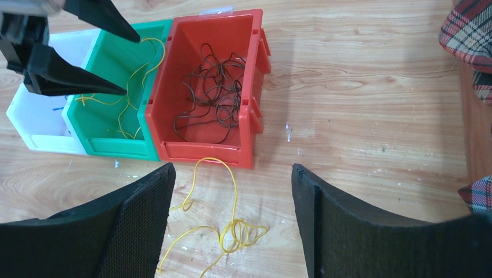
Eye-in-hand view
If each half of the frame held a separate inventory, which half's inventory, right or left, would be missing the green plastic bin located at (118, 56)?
Right
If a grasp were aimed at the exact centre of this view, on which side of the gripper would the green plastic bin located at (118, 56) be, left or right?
Left
